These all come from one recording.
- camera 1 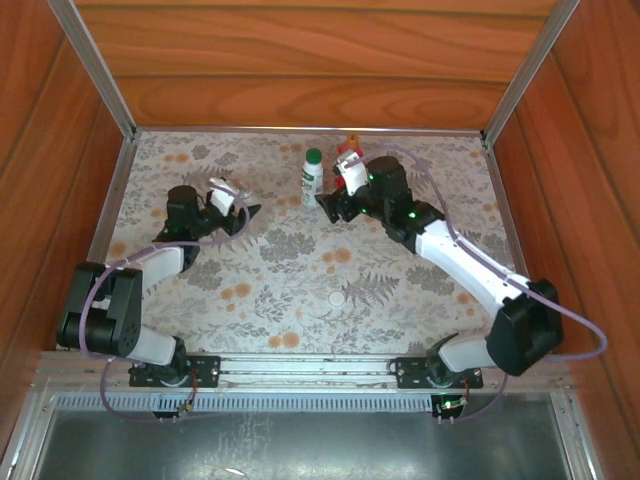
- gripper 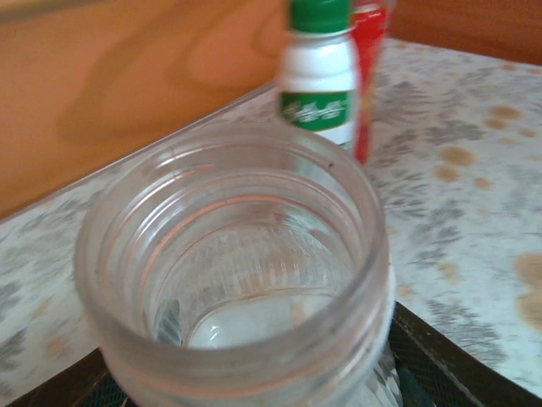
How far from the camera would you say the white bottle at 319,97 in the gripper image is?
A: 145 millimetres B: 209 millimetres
B
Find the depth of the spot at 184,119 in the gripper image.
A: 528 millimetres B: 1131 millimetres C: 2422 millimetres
A
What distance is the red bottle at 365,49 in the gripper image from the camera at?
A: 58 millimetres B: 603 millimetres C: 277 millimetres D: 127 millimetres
C
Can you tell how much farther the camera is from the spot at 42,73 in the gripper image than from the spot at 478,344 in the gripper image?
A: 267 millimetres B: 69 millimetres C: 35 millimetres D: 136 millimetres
D
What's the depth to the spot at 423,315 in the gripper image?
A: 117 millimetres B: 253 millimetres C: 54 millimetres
B
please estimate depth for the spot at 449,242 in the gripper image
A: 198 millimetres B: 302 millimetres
B
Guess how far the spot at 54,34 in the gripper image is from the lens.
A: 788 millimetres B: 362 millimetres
B
